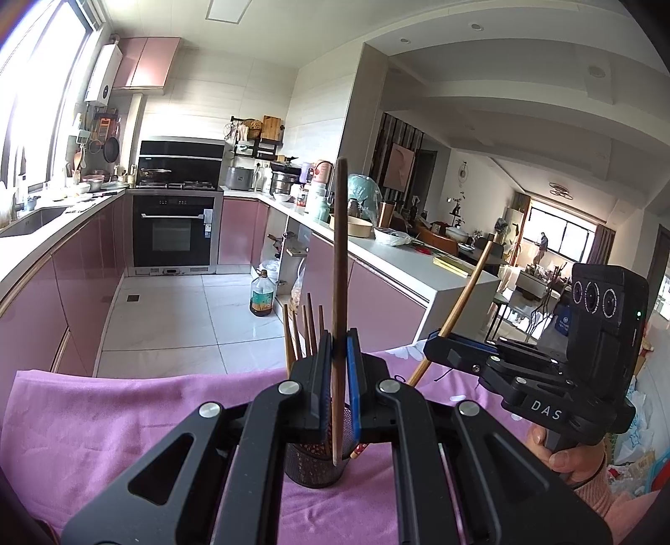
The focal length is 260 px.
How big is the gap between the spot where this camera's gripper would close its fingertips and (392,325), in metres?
0.817

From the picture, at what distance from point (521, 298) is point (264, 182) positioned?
4.264 metres

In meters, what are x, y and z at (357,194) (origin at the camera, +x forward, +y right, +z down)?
(1.643, 0.134, -0.503)

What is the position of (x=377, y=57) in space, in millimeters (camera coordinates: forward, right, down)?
(1484, 320, -1667)

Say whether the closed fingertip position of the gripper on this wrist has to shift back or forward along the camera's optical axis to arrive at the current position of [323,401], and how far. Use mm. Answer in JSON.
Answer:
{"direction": "back", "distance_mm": 57}

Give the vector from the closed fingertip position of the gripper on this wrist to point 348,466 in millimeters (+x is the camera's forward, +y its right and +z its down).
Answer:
(138, 15, 223)

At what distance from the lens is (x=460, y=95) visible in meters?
1.825

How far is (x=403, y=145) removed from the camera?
11.481 feet

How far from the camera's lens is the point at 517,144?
281.7 cm

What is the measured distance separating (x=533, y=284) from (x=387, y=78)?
155.52 inches

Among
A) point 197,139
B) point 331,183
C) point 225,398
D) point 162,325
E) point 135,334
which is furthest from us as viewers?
point 197,139

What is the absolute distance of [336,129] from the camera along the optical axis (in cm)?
170.2

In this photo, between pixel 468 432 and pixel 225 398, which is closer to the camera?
pixel 468 432

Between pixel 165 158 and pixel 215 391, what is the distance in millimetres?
2448

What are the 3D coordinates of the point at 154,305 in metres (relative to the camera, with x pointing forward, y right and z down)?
(1.545, -1.347, 0.258)

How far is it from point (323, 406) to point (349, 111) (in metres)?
1.933

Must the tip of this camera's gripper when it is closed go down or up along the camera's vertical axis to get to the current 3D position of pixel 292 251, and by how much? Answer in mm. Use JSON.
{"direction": "up", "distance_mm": 167}

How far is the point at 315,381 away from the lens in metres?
0.081

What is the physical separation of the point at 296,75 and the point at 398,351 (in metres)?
3.014

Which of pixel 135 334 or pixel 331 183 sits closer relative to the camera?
pixel 135 334

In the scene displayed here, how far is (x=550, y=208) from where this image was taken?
453.8cm

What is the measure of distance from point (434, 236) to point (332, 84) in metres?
1.503

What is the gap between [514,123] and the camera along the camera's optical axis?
2193 millimetres

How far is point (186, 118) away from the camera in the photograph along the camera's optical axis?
1908 millimetres

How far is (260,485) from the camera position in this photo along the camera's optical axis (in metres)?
0.040

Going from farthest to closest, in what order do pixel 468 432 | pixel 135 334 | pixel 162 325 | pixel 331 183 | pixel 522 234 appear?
1. pixel 522 234
2. pixel 331 183
3. pixel 162 325
4. pixel 135 334
5. pixel 468 432

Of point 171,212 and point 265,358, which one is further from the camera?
point 171,212
